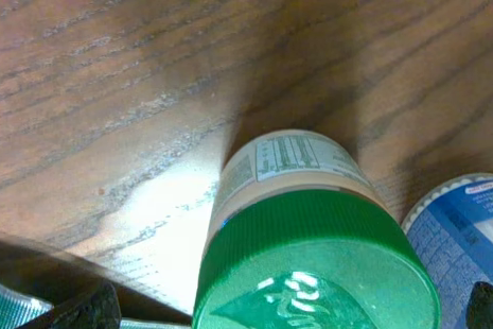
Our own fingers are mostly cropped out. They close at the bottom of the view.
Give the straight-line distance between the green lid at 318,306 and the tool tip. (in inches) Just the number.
0.5
